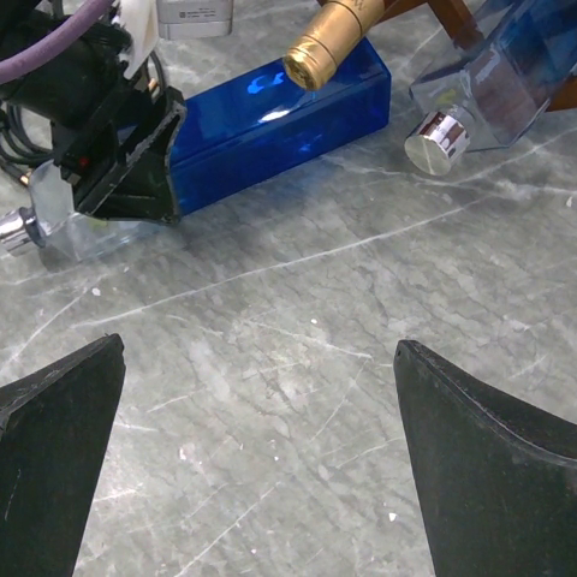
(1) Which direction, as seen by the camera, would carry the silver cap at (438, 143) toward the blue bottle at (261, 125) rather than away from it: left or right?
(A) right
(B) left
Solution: B
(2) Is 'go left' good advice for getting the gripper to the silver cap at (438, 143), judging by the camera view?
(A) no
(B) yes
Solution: A
